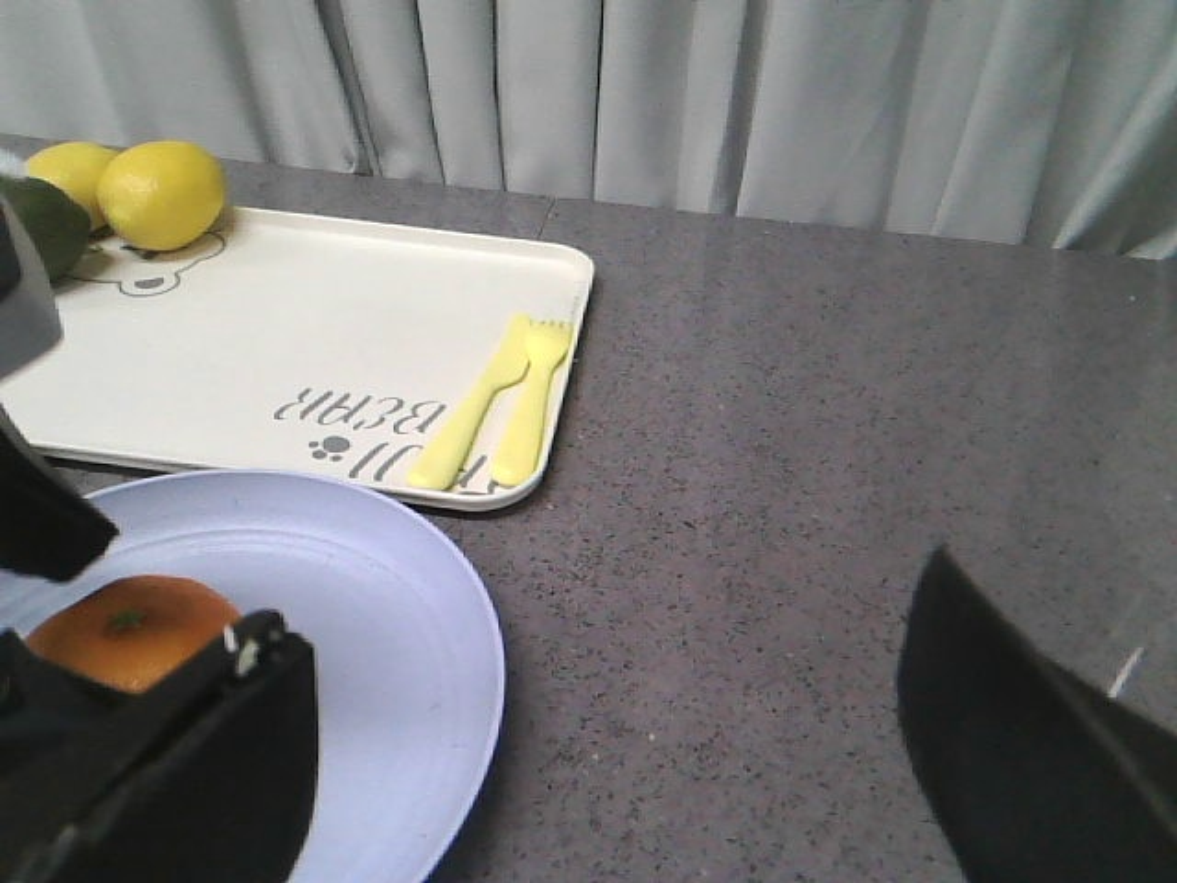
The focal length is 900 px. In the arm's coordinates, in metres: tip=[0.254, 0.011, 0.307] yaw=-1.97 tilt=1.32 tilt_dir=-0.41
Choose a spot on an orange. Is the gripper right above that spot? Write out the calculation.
Orange: pixel (137, 630)
Where the gripper would land: below the picture
Gap right in the picture ≈ -0.139 m
Gap up in the picture ≈ 0.116 m
Picture right, in the arm's axes = (cos(yaw), sin(yaw)) = (cos(-1.97), sin(-1.97)) = (-0.389, -0.921)
Picture up, in the arm's axes = (-sin(yaw), cos(yaw)) = (0.921, -0.389)
Move = gap right × picture right + gap up × picture up = -0.139 × (-0.389, -0.921) + 0.116 × (0.921, -0.389) = (0.161, 0.083) m
Goal = tip + move = (0.254, 0.011) + (0.161, 0.083) = (0.415, 0.094) m
Length of the move = √(0.161² + 0.083²) = 0.181 m
Lined up (within 0.02 m)? 0.181 ≥ 0.02, so no
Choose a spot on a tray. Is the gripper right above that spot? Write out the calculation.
Tray: pixel (291, 341)
Where the gripper would land: below the picture
Gap right in the picture ≈ -0.170 m
Gap up in the picture ≈ 0.377 m
Picture right, in the arm's axes = (cos(yaw), sin(yaw)) = (cos(-1.97), sin(-1.97)) = (-0.389, -0.921)
Picture up, in the arm's axes = (-sin(yaw), cos(yaw)) = (0.921, -0.389)
Move = gap right × picture right + gap up × picture up = -0.170 × (-0.389, -0.921) + 0.377 × (0.921, -0.389) = (0.413, 0.010) m
Goal = tip + move = (0.254, 0.011) + (0.413, 0.010) = (0.667, 0.021) m
Length of the move = √(0.413² + 0.010²) = 0.413 m
Lined up (within 0.02 m)? 0.413 ≥ 0.02, so no
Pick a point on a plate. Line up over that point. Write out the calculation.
Plate: pixel (394, 607)
Where the gripper would land: below the picture
Gap right in the picture ≈ -0.075 m
Gap up in the picture ≈ 0.175 m
Picture right, in the arm's axes = (cos(yaw), sin(yaw)) = (cos(-1.97), sin(-1.97)) = (-0.389, -0.921)
Picture up, in the arm's axes = (-sin(yaw), cos(yaw)) = (0.921, -0.389)
Move = gap right × picture right + gap up × picture up = -0.075 × (-0.389, -0.921) + 0.175 × (0.921, -0.389) = (0.190, 0.001) m
Goal = tip + move = (0.254, 0.011) + (0.190, 0.001) = (0.444, 0.012) m
Length of the move = √(0.190² + 0.001²) = 0.190 m
Lined up already (within 0.02 m)? 0.190 ≥ 0.02, so no
